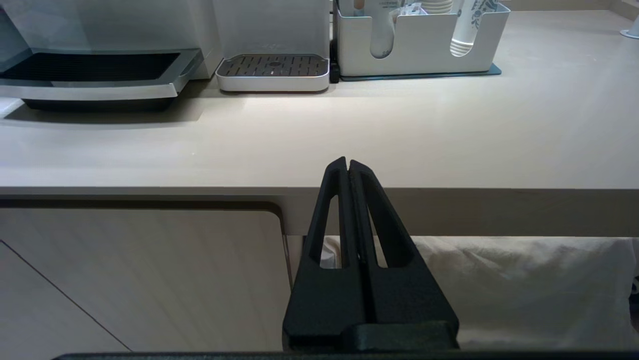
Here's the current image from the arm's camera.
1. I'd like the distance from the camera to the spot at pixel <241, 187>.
15.0 in
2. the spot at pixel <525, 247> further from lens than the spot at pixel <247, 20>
yes
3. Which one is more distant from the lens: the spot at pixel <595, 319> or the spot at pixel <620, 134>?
the spot at pixel <595, 319>
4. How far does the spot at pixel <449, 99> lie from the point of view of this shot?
20.6 in
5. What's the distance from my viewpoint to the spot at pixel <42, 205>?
16.2 in
